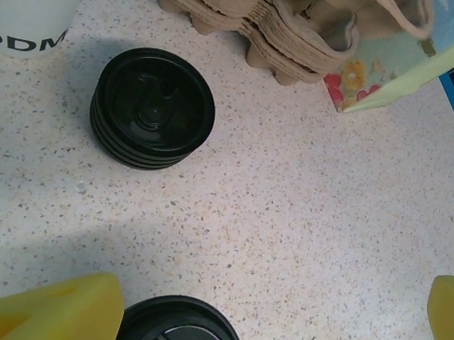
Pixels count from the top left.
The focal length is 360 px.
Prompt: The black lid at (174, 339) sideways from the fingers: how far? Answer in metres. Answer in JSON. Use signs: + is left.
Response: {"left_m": 0.05}

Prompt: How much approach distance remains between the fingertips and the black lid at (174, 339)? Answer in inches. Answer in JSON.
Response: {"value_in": 2}

